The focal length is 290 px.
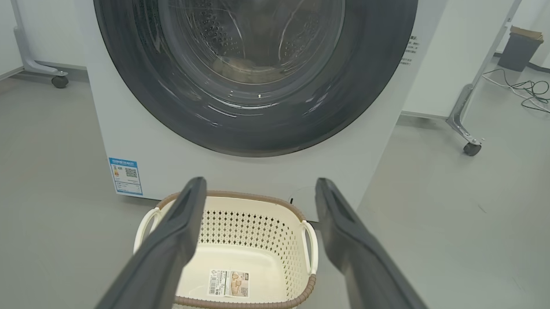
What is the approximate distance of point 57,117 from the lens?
0.995 metres

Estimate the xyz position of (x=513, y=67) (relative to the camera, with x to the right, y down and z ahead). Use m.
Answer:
(2.309, -0.841, 2.773)

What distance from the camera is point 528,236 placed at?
83.3 cm

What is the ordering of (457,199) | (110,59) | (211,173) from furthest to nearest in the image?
(457,199) → (211,173) → (110,59)

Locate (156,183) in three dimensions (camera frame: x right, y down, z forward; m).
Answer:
(-0.283, 0.070, 0.658)

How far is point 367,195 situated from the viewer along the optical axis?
87.0 centimetres

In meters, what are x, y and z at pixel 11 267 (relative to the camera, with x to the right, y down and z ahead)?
(-0.532, 0.229, 0.531)

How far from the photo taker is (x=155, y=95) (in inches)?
19.32

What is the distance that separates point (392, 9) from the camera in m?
0.400

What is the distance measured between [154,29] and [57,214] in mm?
519

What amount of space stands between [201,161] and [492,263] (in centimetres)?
76.0

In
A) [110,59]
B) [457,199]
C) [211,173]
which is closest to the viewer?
[110,59]

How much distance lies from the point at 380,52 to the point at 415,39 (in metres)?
0.074

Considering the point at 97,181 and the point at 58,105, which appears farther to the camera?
the point at 58,105

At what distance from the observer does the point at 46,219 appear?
63.4cm

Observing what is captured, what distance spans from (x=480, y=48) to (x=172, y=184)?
1.228 meters

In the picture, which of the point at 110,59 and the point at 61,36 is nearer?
the point at 110,59

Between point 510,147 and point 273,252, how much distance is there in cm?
126.9

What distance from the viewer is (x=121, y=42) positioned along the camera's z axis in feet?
1.436

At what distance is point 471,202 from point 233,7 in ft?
3.003

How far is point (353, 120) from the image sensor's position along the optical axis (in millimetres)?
495

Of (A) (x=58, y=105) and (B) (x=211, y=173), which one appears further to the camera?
(A) (x=58, y=105)

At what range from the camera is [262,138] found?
0.522 m
